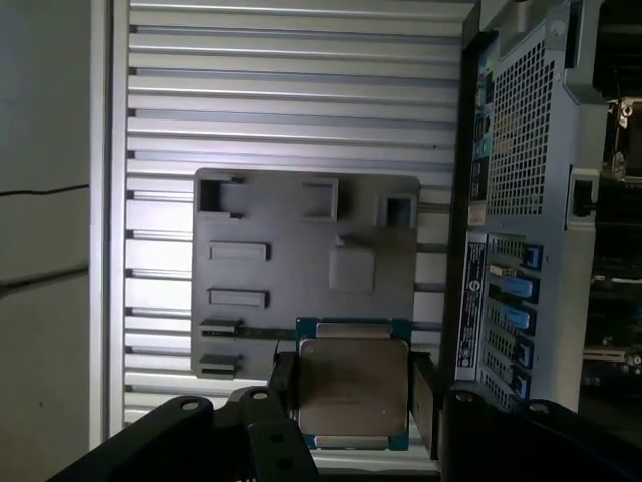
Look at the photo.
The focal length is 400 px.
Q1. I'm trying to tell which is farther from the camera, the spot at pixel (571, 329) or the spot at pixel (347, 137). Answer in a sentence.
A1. The spot at pixel (347, 137) is further.

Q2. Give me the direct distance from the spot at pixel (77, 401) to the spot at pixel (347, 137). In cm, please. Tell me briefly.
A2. Best guess: 138.8 cm.

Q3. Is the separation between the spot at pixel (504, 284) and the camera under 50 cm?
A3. Yes.

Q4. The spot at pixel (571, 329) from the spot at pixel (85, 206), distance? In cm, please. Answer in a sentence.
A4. It's about 136.4 cm.

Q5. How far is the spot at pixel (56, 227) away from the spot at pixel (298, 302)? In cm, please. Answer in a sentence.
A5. My estimate is 119.2 cm.

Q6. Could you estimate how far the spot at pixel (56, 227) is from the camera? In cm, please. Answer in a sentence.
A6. It's roughly 124.8 cm from the lens.

